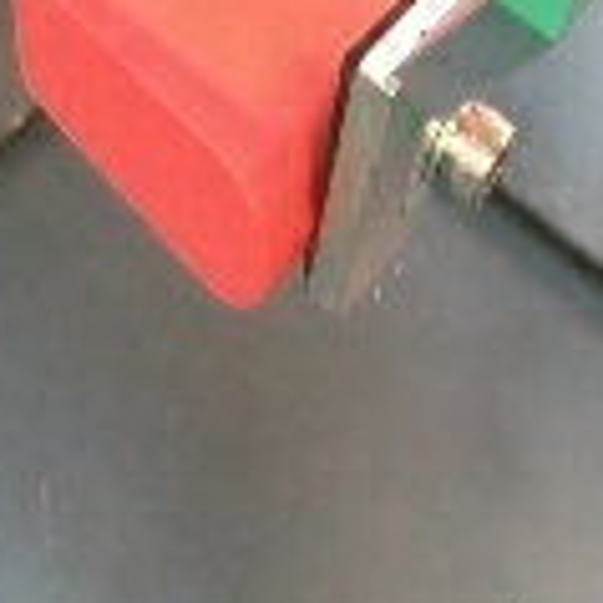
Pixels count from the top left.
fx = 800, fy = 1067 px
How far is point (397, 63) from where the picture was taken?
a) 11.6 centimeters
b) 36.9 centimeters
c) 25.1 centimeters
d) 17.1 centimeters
a
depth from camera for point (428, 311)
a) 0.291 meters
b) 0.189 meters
a
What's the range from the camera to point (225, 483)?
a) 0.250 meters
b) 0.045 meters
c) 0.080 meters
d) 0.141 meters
a
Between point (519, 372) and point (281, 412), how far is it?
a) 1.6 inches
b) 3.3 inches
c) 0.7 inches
b
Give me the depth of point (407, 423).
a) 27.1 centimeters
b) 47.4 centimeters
a
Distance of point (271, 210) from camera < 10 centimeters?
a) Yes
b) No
b
